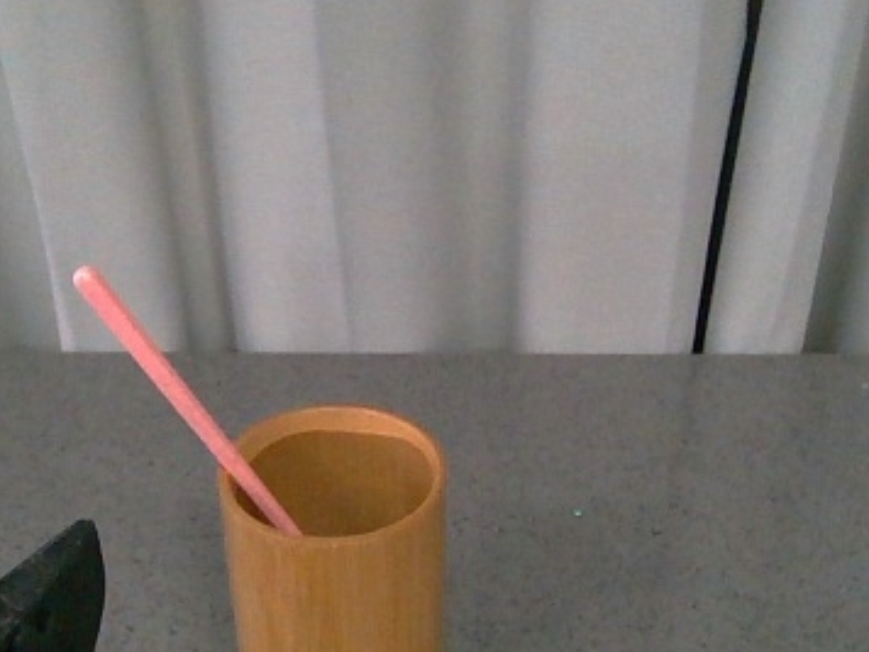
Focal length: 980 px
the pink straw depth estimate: 30.2cm
